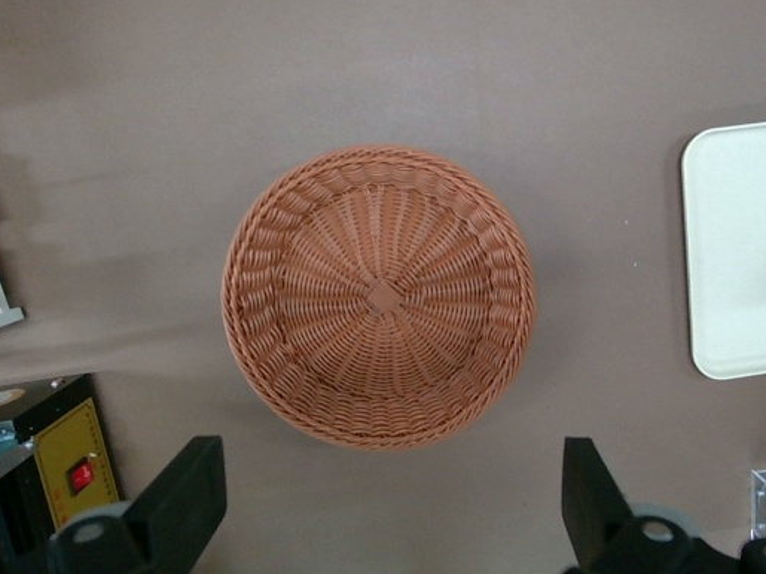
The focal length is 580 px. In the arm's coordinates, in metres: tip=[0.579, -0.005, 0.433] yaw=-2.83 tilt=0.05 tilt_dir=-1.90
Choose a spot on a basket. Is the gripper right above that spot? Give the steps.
Basket: pixel (380, 305)
Going straight down, the gripper lands at: (415, 261)
Offset right in the picture ≈ -0.036 m
Offset up in the picture ≈ -0.044 m
Picture right, in the arm's axes = (cos(yaw), sin(yaw)) = (cos(-2.83), sin(-2.83)) = (-0.952, -0.307)
Picture up, in the arm's axes = (-sin(yaw), cos(yaw)) = (0.307, -0.952)
Move = offset right × picture right + offset up × picture up = -0.036 × (-0.952, -0.307) + (-0.044) × (0.307, -0.952) = (0.021, 0.053) m
Goal = tip + move = (0.579, -0.005) + (0.021, 0.053) = (0.600, 0.048) m
Distance to move = √(0.021² + 0.053²) = 0.057 m
Lined up (within 0.02 m)? 0.057 ≥ 0.02, so no
